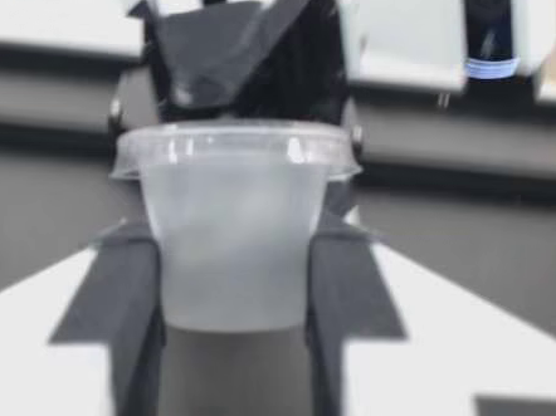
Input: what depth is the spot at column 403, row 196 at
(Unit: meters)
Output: From where the picture was taken, the spot at column 403, row 196 is about 0.635 m away.
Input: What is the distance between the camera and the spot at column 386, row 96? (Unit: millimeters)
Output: Seen from the camera, the spot at column 386, row 96 lies at a depth of 789 mm.
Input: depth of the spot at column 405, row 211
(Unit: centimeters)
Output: The estimated depth of the spot at column 405, row 211 from the camera is 61.1 cm.
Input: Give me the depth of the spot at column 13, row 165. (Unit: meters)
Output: Along the camera's viewing axis, the spot at column 13, row 165 is 0.598 m out.
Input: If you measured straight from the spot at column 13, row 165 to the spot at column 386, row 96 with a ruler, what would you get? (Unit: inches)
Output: The estimated distance from the spot at column 386, row 96 to the spot at column 13, row 165 is 14.5 in.
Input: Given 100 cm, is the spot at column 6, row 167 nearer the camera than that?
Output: Yes
